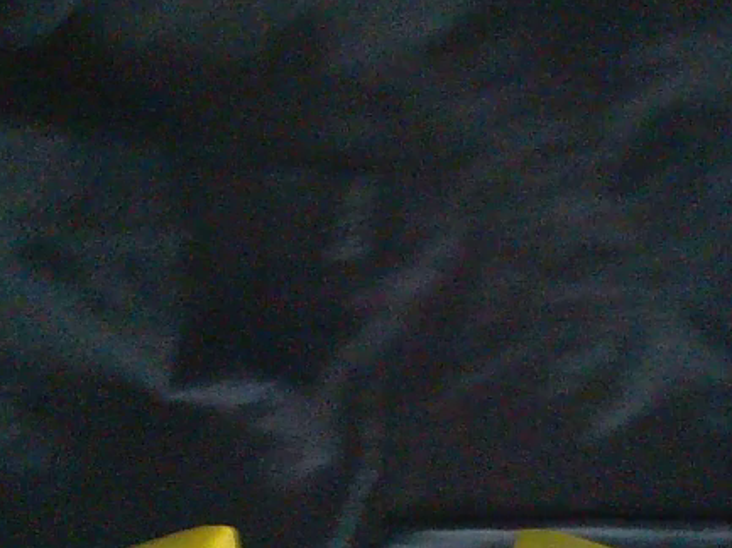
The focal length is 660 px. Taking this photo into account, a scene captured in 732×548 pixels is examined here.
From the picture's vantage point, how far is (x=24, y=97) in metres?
0.15

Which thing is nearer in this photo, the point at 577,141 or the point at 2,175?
the point at 2,175

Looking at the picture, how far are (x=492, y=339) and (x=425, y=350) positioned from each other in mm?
27

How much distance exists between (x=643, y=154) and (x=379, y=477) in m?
0.15

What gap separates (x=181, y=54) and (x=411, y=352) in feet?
0.36

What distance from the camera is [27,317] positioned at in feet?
0.54

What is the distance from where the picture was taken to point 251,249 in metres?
0.18

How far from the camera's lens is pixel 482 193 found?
213 mm

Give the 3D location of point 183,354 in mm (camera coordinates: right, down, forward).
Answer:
(-51, 22, 181)

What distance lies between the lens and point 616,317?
251 millimetres

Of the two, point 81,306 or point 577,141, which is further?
point 577,141

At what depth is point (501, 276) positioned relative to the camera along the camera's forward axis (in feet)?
0.73

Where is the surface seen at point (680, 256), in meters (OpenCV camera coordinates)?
(0.124, -0.007, 0.259)

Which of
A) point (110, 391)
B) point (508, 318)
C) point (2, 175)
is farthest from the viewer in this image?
point (508, 318)

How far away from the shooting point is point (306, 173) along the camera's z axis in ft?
0.61

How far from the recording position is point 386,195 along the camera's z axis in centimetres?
19.8

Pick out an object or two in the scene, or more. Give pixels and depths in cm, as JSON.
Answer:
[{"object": "wrinkled black cloth", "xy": [381, 254], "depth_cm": 20.2}]

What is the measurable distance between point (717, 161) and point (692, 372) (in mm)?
89
